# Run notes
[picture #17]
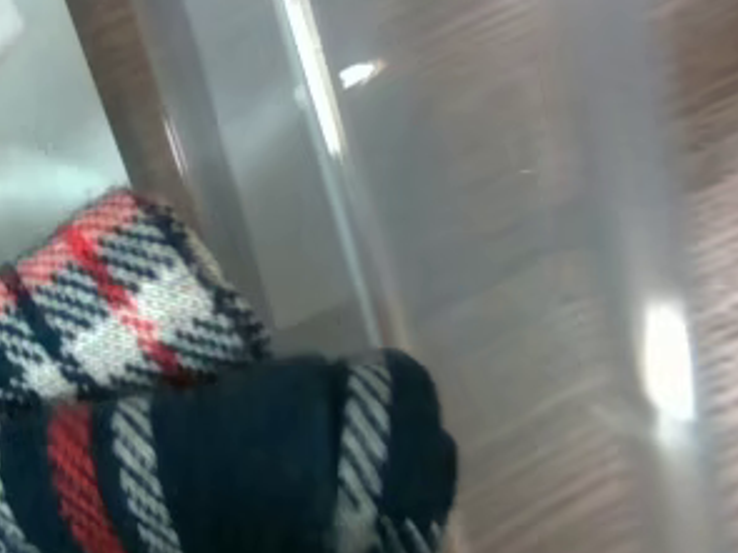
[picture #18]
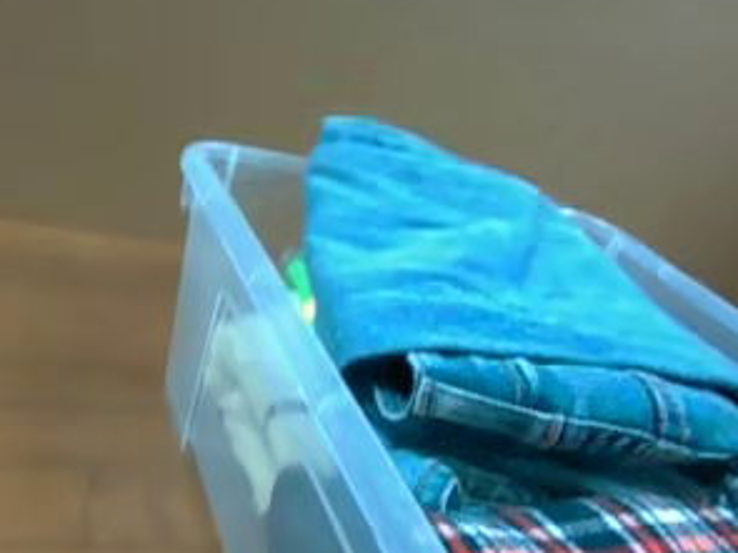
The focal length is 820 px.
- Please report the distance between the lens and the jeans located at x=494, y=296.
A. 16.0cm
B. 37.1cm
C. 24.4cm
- B
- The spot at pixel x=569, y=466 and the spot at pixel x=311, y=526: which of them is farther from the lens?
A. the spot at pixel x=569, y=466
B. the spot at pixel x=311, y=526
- A
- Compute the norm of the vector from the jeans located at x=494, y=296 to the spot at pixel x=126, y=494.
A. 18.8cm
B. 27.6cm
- A
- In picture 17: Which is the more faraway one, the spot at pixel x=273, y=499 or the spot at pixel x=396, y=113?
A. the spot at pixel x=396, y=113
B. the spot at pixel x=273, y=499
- A
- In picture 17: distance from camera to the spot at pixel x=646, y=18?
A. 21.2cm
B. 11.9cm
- A
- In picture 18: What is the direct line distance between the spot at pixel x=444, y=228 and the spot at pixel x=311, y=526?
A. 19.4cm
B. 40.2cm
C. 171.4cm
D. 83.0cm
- A
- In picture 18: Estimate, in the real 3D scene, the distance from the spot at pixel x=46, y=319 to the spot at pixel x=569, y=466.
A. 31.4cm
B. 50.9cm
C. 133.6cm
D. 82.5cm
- A
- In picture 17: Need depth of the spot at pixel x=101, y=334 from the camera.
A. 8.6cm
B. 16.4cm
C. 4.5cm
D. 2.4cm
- A
